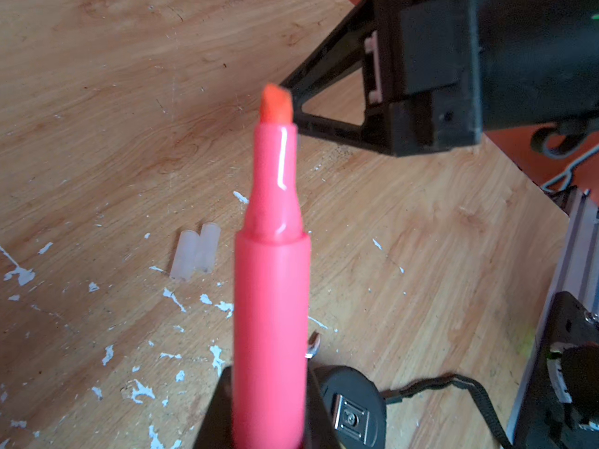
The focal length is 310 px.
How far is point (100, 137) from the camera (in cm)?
27.3
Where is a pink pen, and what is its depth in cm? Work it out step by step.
Pixel: (272, 246)
Edges: (235, 287), (308, 288)
Apparent size = √((308 - 235)² + (288 - 287)²) = 73 px
Actual size ≈ 1.4 cm
Depth = focal length · actual size / apparent size = 310 · 1.4 / 73 = 5.9 cm
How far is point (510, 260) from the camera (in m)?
0.369
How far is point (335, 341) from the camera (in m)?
0.262
